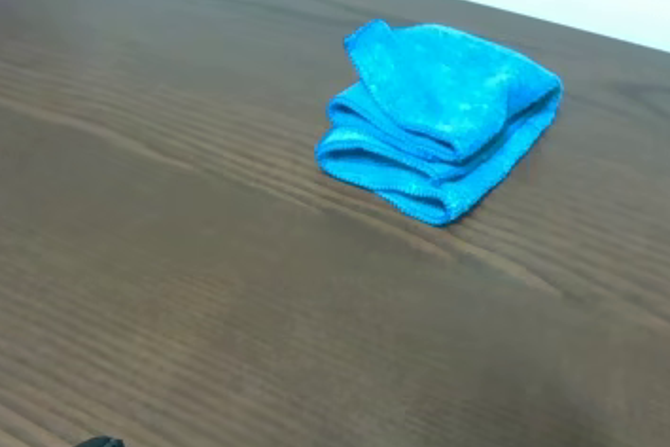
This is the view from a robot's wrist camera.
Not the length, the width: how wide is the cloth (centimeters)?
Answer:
11.4
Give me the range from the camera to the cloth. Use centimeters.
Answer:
37.2
